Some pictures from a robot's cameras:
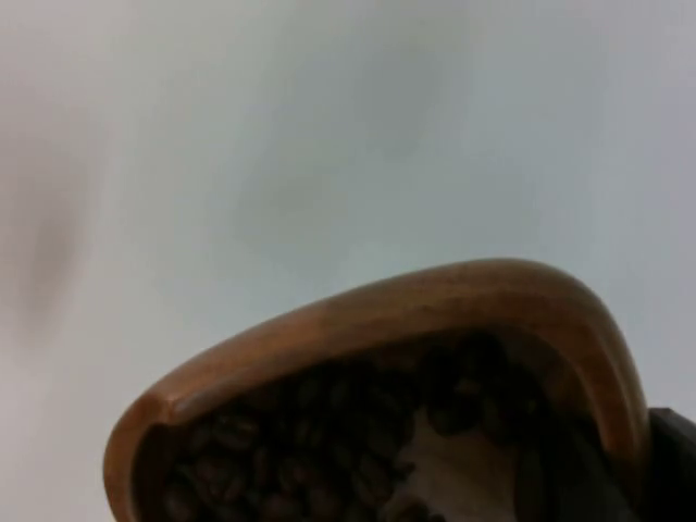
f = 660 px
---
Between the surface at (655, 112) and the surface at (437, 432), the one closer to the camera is the surface at (437, 432).
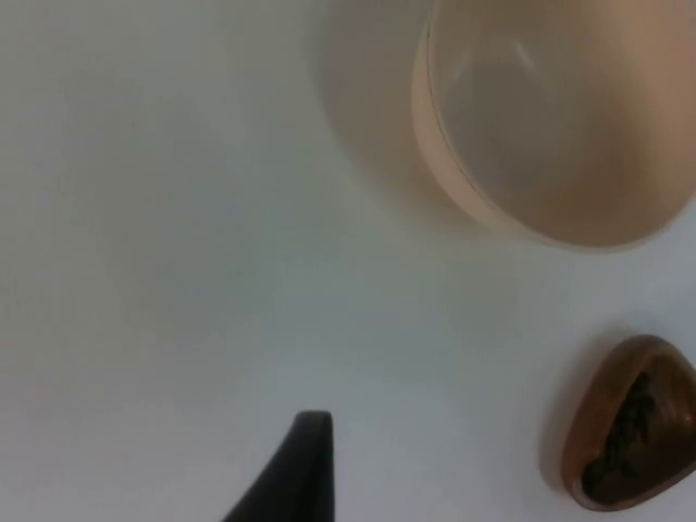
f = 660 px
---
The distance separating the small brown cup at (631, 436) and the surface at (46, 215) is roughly 294 millimetres.
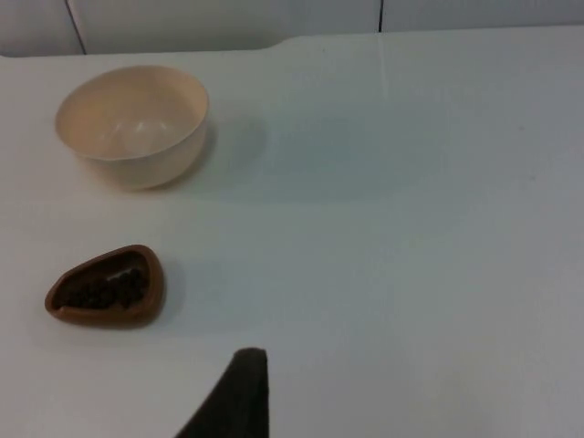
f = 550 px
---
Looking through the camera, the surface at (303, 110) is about 635 millimetres away.
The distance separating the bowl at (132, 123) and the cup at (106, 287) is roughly 210 millimetres.
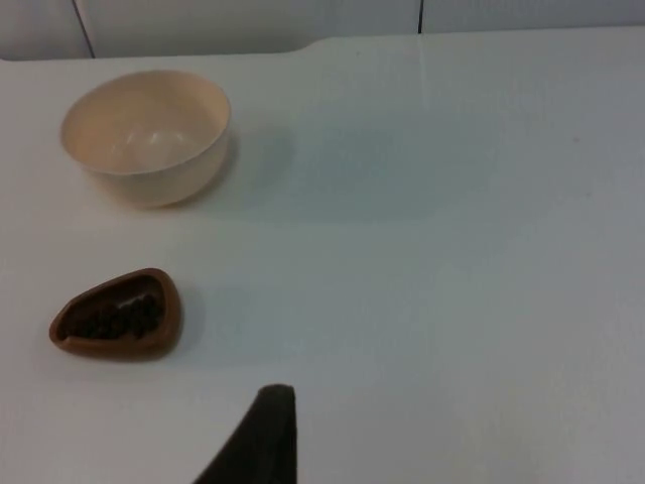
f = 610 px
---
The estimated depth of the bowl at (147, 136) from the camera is 603 millimetres.
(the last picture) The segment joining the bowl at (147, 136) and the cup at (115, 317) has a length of 210 millimetres.
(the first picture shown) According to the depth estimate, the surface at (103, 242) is 367 millimetres from the camera.
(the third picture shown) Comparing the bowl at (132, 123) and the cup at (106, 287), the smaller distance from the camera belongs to the cup.
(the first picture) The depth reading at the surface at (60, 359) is 366 millimetres.
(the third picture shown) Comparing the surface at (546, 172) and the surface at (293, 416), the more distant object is the surface at (546, 172).
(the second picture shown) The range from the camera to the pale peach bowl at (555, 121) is 338 millimetres.
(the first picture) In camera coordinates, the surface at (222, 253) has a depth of 367 millimetres.
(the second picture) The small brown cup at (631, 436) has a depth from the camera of 343 millimetres.
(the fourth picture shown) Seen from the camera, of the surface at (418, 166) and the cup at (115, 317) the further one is the surface at (418, 166).
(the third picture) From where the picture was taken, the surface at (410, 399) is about 405 millimetres away.
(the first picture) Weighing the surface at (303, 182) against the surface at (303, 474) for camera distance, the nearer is the surface at (303, 474).
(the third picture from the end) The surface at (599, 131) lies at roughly 333 millimetres from the camera.
